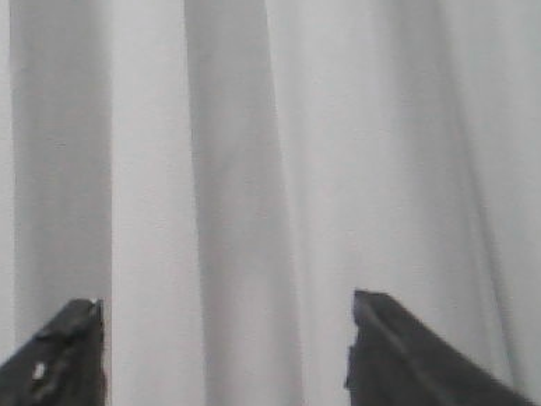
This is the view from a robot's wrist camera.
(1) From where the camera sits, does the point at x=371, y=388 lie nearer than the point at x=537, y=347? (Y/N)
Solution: Y
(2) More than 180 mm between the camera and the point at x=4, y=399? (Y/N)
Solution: N
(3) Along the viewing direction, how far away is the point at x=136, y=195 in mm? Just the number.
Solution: 645
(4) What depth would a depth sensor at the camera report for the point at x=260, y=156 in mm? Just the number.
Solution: 677
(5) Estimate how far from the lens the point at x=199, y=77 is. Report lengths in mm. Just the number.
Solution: 648
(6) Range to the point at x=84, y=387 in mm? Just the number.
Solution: 99
